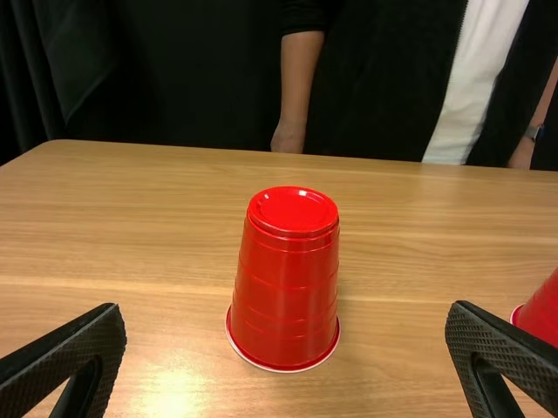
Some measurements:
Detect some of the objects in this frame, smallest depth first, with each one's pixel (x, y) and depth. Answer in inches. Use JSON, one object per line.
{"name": "red plastic cup", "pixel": [282, 314], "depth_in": 9.0}
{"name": "black curtain", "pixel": [191, 72], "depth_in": 23.7}
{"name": "wristwatch", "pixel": [534, 133], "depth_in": 25.8}

